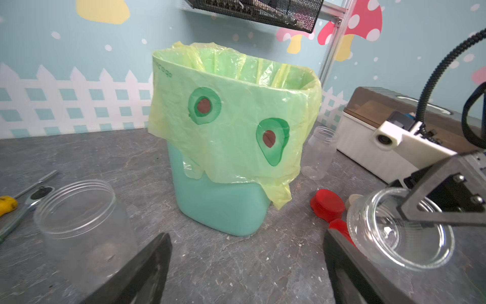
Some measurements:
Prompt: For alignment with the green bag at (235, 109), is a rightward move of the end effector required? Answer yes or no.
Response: No

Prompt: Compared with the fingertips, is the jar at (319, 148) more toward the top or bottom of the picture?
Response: Top

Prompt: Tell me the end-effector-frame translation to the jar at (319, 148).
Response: Right 7.5 in / down 4.3 in / forward 12.8 in

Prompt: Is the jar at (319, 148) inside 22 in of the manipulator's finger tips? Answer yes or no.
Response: Yes

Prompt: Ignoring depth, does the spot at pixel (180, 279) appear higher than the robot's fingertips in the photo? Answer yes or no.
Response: No

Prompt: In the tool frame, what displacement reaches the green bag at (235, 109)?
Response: Left 0.4 in / up 1.6 in / forward 4.4 in

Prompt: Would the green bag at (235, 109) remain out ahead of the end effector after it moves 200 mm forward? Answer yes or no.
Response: No

